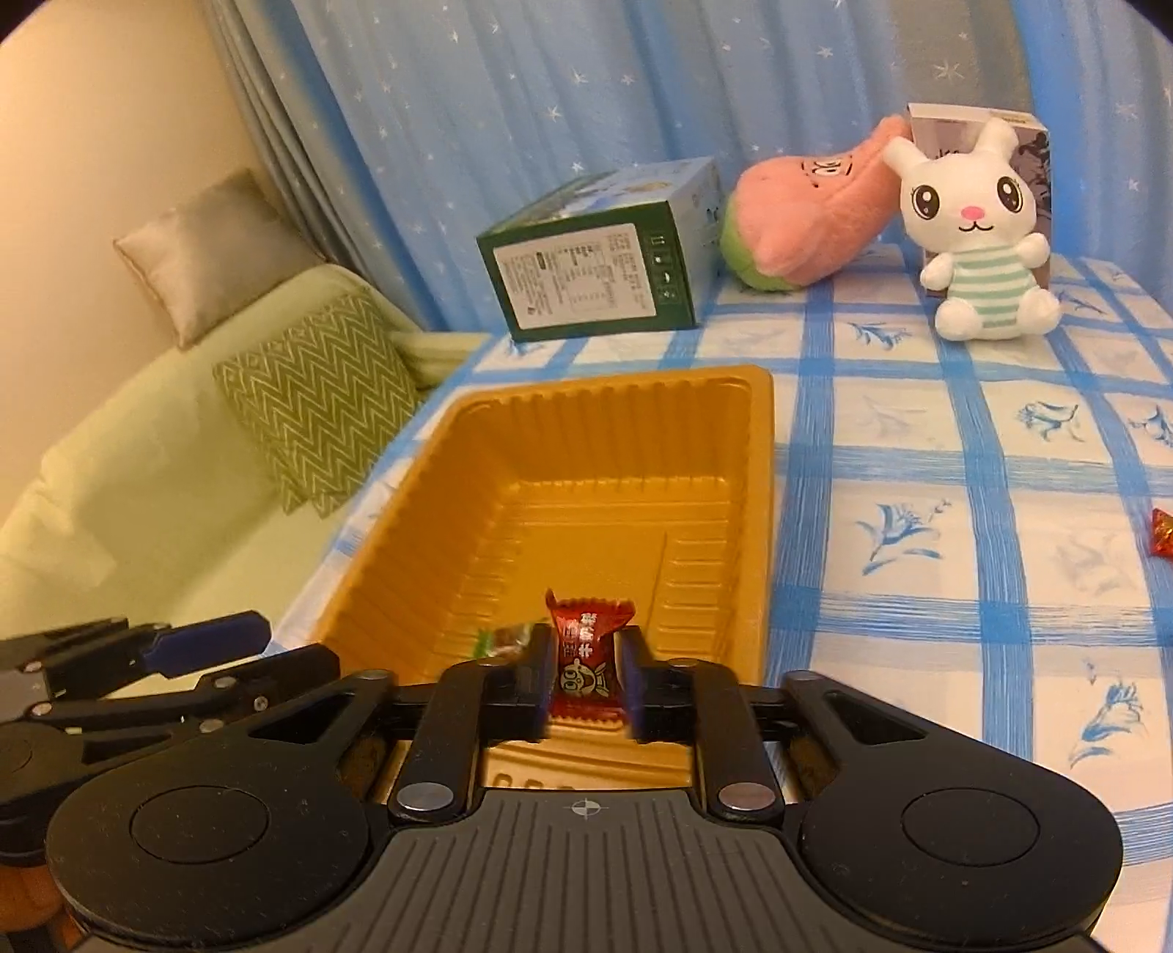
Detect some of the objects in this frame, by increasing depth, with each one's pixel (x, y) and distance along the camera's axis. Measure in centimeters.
- white rabbit plush toy: [972, 210], 29.5 cm
- yellow plastic tray: [652, 490], 35.1 cm
- pink peach plush toy: [790, 223], 42.1 cm
- green cardboard box: [635, 248], 45.2 cm
- light green sofa: [159, 505], 95.5 cm
- beige pillow: [212, 254], 100.1 cm
- green patterned pillow: [323, 398], 105.5 cm

